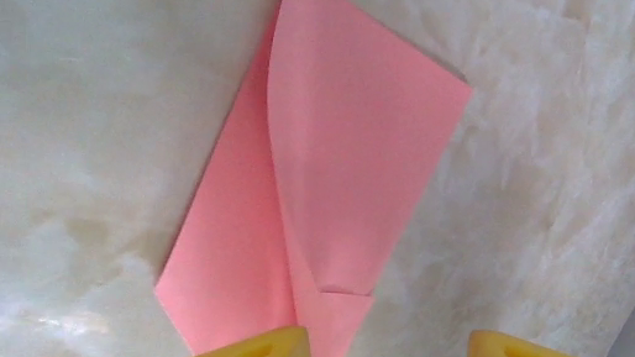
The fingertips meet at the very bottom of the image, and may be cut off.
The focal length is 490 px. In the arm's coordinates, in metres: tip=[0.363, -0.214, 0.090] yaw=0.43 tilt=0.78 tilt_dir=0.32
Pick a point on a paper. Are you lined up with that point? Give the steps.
Paper: pixel (345, 115)
Where the gripper would land if it went straight down: (207, 197)
Offset right in the image ≈ 0.051 m
Offset up in the image ≈ 0.011 m
Image right, in the arm's axes = (cos(yaw), sin(yaw)) = (cos(0.43), sin(0.43)) = (0.909, 0.417)
Image up, in the arm's axes = (-sin(yaw), cos(yaw)) = (-0.417, 0.909)
Move = offset right × image right + offset up × image up = 0.051 × (0.909, 0.417) + 0.011 × (-0.417, 0.909) = (0.042, 0.031) m
New position = tip + move = (0.363, -0.214) + (0.042, 0.031) = (0.405, -0.183) m
Distance to move = √(0.042² + 0.031²) = 0.052 m
Lined up (within 0.02 m)? 0.052 ≥ 0.02, so no
